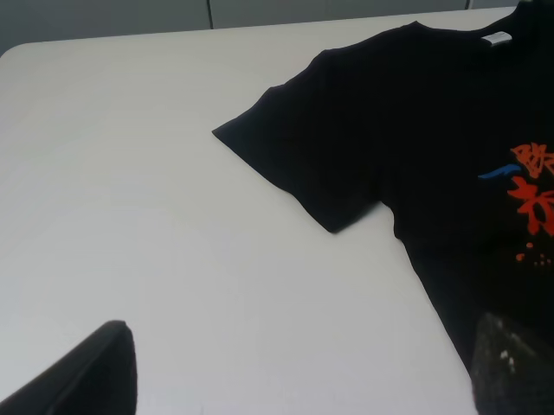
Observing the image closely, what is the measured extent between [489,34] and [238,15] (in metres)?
0.324

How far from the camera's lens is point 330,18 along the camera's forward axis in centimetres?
74.8

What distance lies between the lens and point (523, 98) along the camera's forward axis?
1.764 ft

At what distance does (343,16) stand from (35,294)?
1.788 feet

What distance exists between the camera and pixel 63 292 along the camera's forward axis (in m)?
0.432

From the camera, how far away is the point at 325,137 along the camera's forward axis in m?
0.536

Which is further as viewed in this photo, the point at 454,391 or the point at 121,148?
the point at 121,148

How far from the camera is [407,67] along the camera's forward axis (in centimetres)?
59.5

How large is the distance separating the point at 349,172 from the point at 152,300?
0.212 metres

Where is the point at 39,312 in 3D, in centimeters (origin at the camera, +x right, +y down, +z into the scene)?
(-18.7, 8.6, 42.1)

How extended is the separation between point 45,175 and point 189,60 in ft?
0.738

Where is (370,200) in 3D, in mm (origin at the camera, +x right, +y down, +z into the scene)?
(87, -4, 485)

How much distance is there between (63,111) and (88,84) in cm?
5.1

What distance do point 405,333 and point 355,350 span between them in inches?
1.66

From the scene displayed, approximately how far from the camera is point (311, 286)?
43.3cm

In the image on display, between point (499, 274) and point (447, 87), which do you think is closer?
point (499, 274)

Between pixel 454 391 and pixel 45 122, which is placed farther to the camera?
pixel 45 122

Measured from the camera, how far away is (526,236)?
0.430 meters

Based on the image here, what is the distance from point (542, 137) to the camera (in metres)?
0.493

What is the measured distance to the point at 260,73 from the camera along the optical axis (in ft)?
2.034

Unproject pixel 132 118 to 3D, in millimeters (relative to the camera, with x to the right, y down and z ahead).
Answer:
(-156, -94, 574)
